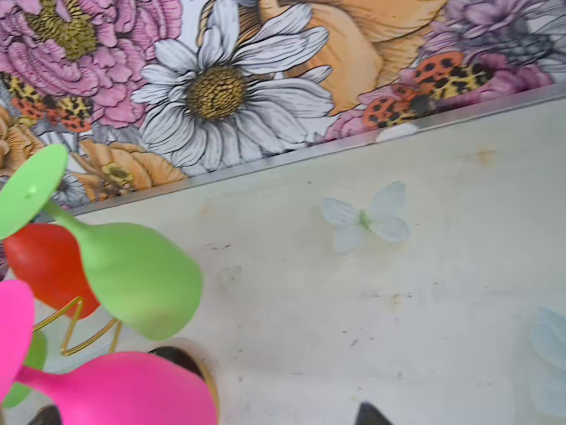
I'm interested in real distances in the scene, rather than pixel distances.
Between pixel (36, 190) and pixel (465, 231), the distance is 41.5 cm.
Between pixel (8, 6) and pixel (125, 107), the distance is 19.5 cm.
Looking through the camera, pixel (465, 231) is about 43.7 cm away.
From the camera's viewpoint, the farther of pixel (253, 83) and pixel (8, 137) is pixel (8, 137).
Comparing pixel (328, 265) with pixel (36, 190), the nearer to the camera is pixel (36, 190).
